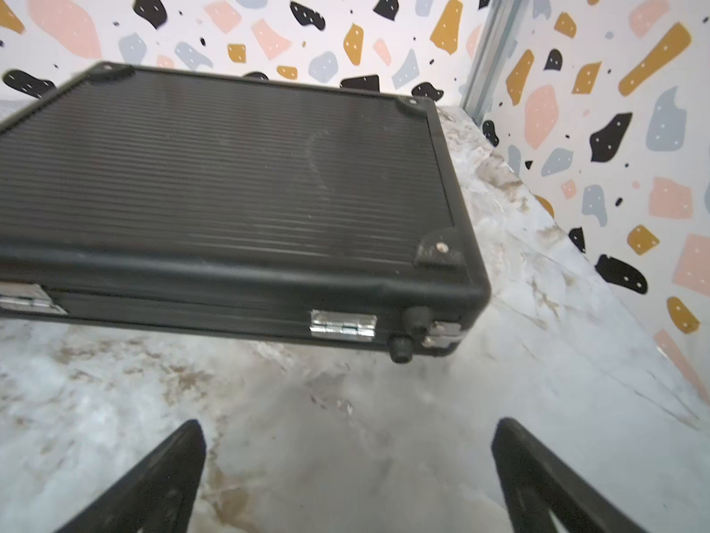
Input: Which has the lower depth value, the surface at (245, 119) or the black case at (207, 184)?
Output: The black case at (207, 184).
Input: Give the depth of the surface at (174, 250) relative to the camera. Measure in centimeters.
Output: Approx. 13.5 cm.
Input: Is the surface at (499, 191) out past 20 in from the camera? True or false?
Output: False.
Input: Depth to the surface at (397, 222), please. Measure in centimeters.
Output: Approx. 16.1 cm.
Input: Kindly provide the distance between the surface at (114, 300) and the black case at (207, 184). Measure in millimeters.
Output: Approx. 71 mm.
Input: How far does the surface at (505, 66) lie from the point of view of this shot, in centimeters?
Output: Approx. 39.7 cm.
